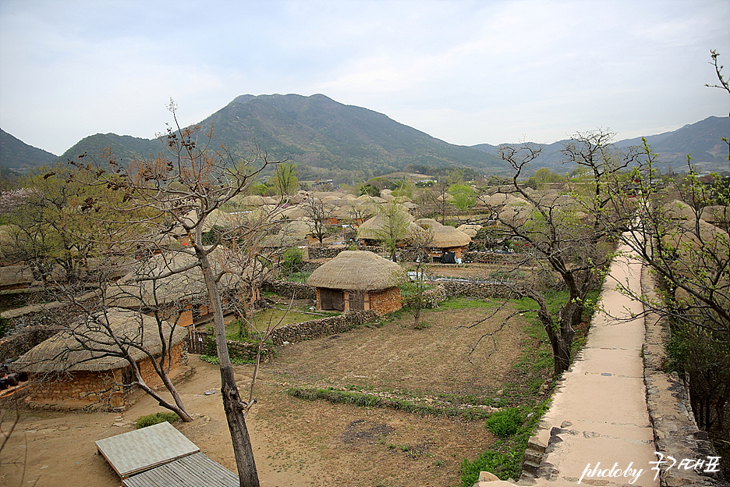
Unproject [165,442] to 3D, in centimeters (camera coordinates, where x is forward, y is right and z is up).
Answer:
(767, -350, -349)

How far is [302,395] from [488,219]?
6020mm

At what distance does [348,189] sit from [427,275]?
191ft

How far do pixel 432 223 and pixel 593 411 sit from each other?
22.7 metres

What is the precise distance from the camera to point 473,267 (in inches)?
984

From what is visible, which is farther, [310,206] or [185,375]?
[310,206]

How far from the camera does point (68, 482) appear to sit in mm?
7195

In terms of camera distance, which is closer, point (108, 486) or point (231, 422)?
point (231, 422)

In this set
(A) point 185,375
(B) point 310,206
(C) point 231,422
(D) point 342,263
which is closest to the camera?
(C) point 231,422

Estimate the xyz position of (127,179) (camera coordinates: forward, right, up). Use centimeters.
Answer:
(560, -305, 83)

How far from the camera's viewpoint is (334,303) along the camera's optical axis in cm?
1856

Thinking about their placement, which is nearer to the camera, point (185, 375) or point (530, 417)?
point (530, 417)

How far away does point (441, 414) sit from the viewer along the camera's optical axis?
895cm

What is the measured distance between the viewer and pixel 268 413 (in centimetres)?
985

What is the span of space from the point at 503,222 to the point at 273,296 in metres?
14.3

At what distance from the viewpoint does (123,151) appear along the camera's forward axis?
6094 centimetres

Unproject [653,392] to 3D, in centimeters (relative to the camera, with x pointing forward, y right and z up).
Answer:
(741, 489, -252)

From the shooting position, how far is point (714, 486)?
466cm

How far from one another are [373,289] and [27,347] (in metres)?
12.4

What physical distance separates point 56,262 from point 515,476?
21.8 metres

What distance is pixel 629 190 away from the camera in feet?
19.2

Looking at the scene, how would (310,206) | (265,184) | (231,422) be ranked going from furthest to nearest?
1. (265,184)
2. (310,206)
3. (231,422)

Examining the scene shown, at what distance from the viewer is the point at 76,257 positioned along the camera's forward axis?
691 inches
